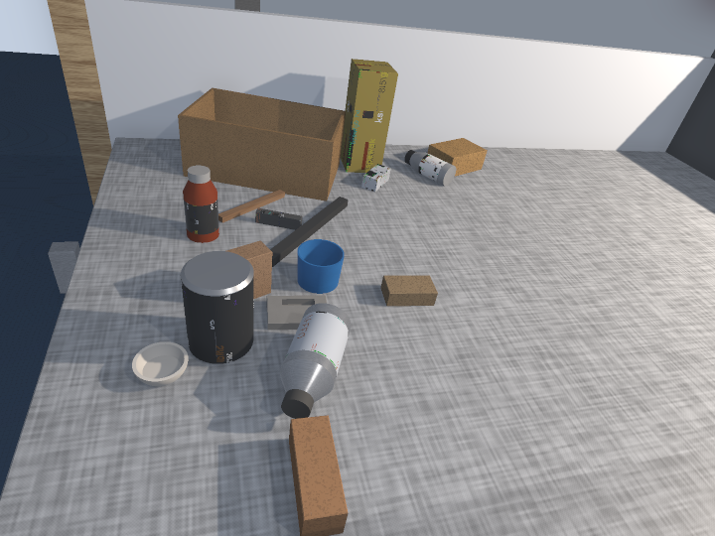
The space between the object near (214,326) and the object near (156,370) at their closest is 0.8 cm.
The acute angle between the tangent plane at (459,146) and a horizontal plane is 0 deg.
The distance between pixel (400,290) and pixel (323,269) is 11.0 cm.
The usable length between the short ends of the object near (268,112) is 25.5 cm.
